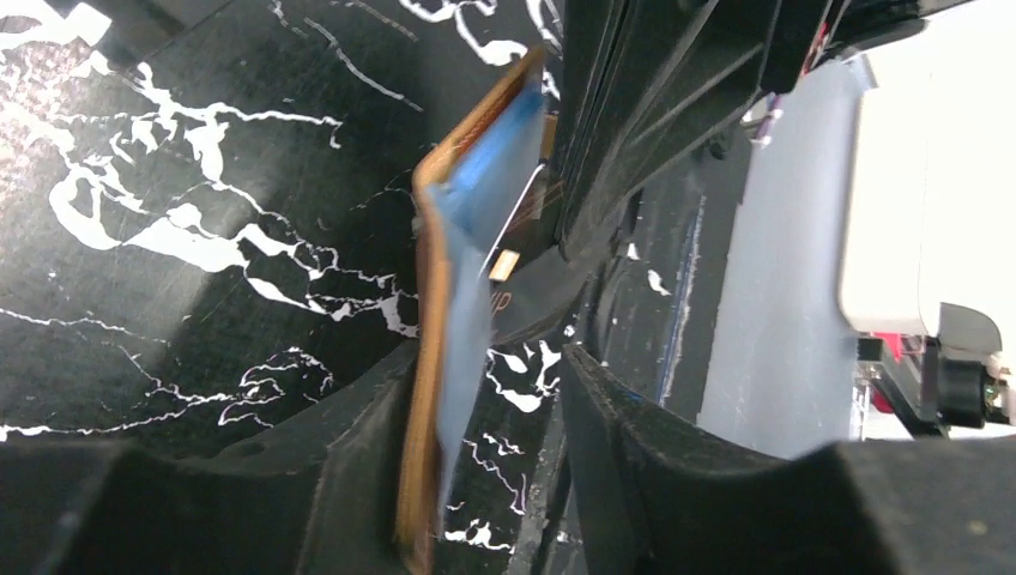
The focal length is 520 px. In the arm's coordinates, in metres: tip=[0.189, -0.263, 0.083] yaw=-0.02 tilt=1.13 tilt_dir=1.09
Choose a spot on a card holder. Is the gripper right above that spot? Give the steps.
Card holder: at (471, 176)
Where the gripper would land: (371, 347)
Error right in the image ~ -0.007 m (measured in the arm's xy plane; from this camera angle, the point appears right of the landing spot)
Error up in the image ~ 0.050 m
Image right, in the arm's axes = (cos(yaw), sin(yaw)) = (cos(-0.02), sin(-0.02)) = (1.000, -0.020)
Image up, in the arm's axes = (-sin(yaw), cos(yaw)) = (0.020, 1.000)
Move = error right * image right + error up * image up = -0.007 * (1.000, -0.020) + 0.050 * (0.020, 1.000) = (-0.006, 0.050) m
Target = tip + move = (0.189, -0.263) + (-0.006, 0.050) = (0.183, -0.213) m
Distance to move = sqrt((-0.006)**2 + 0.050**2) = 0.050 m
Lined up (within 0.02 m)? 0.050 >= 0.02, so no
